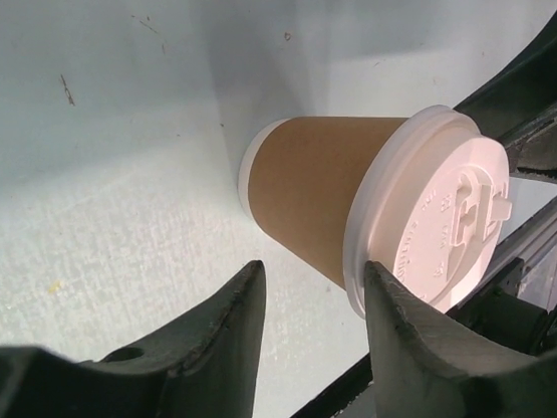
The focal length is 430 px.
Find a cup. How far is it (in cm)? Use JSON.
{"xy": [367, 187], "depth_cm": 14.4}
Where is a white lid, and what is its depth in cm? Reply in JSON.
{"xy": [430, 212], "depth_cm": 14.9}
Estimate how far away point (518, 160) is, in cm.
18.7
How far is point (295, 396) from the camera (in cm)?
30.4
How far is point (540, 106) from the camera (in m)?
0.223
